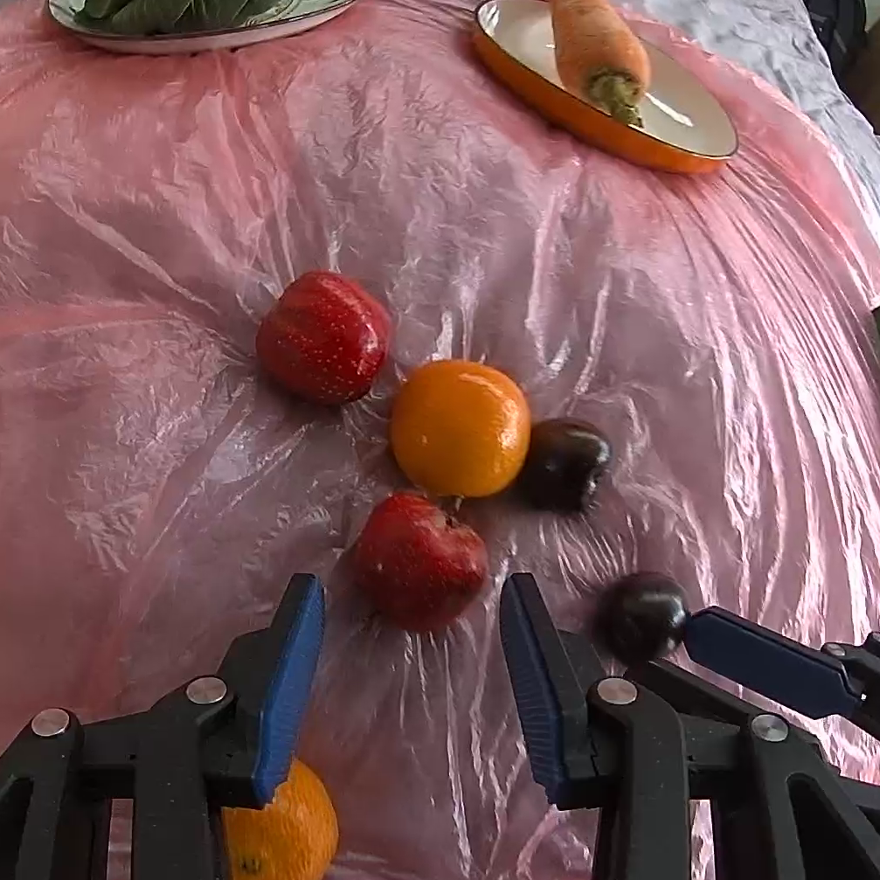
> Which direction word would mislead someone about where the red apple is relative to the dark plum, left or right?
Right
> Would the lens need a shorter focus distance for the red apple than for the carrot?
Yes
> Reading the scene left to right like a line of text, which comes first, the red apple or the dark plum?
The red apple
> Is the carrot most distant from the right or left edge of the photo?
Left
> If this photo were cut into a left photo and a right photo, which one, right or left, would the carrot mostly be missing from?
Left
